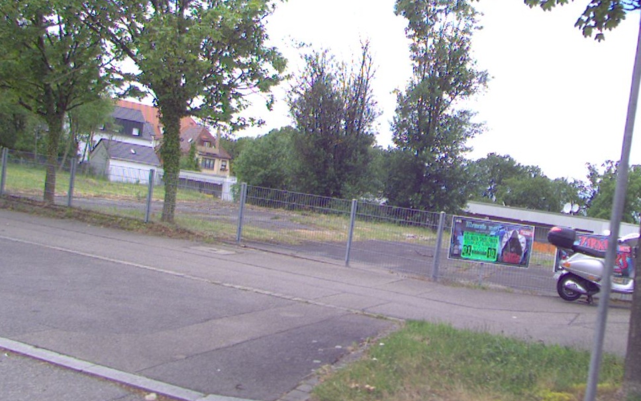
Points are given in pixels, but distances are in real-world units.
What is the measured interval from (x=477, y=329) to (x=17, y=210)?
12710 mm

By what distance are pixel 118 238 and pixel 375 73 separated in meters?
29.2

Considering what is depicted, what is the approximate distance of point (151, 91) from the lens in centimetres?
1528

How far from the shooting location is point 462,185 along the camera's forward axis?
3802cm

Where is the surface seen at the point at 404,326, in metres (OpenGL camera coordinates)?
(0.92, -1.30, -6.97)

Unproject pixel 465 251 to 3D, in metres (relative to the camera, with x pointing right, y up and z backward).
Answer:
(2.42, -0.81, -10.64)

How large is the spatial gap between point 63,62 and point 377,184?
23.6m

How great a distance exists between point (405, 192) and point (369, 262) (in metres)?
23.2

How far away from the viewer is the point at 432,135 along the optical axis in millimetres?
36541

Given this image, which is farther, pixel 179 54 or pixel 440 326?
pixel 179 54

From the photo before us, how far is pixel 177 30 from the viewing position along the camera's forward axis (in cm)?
1477

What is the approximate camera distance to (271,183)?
48639 mm

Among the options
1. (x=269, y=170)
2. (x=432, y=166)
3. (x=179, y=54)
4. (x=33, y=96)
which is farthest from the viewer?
(x=269, y=170)

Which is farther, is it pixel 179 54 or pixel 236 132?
pixel 236 132

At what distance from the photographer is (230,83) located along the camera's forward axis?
1584cm

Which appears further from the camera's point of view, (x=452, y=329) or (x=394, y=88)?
(x=394, y=88)

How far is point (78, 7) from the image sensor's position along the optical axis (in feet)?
46.1

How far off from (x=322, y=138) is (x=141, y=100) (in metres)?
24.1

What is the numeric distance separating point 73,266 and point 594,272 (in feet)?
24.0

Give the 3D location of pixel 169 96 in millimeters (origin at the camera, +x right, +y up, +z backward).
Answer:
(-3290, 2214, -15023)

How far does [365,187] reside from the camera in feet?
126

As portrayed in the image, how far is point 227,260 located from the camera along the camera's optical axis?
10.9 meters

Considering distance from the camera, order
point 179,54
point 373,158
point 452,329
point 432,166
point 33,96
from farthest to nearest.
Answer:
point 373,158, point 432,166, point 33,96, point 179,54, point 452,329
